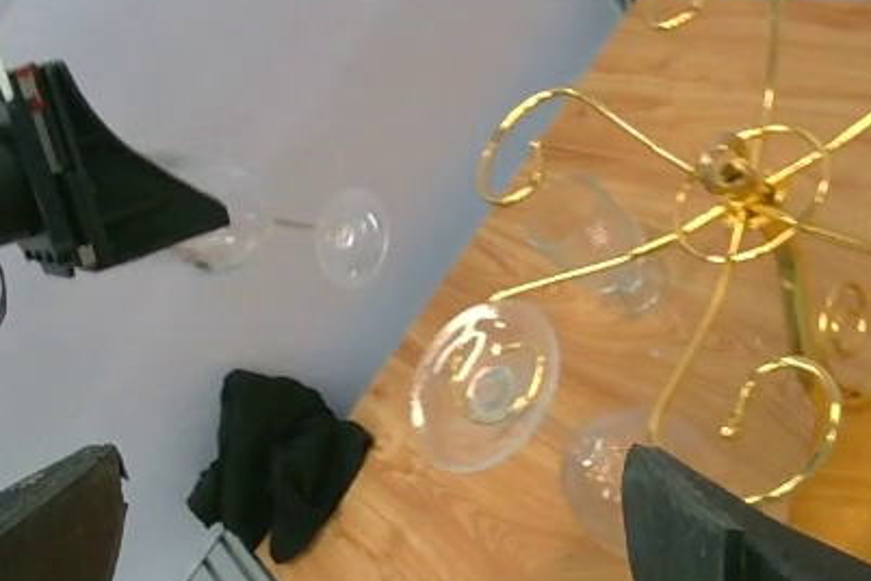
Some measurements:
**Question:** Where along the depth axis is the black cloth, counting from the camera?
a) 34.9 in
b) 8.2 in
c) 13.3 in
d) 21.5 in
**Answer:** a) 34.9 in

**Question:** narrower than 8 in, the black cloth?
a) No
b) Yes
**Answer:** b) Yes

